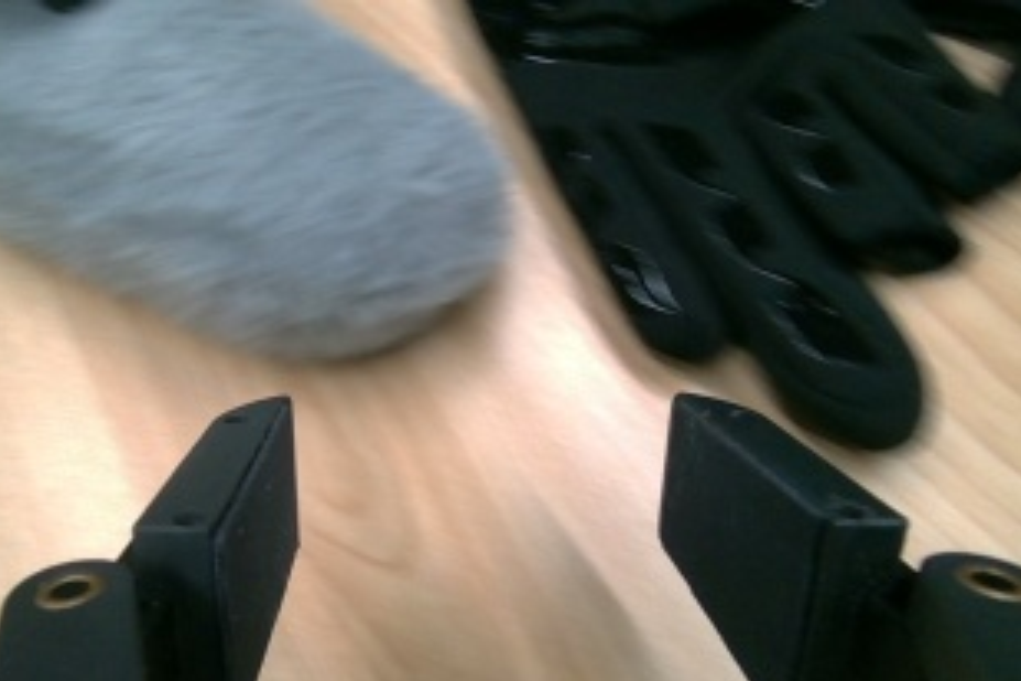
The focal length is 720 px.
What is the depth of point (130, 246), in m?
0.148
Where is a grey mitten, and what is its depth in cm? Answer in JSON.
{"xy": [183, 140], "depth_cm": 14.4}
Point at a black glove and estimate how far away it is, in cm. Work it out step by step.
Location: (758, 133)
Edges: (494, 52), (949, 257)
Apparent span = sqrt((949 - 494)^2 + (257 - 52)^2) = 499 px
Actual span: about 11.0 cm
Distance = focal length * actual span / apparent span = 720 * 11.0 / 499 = 15.9 cm
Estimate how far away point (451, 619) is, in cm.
12.3
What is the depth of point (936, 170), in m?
0.143
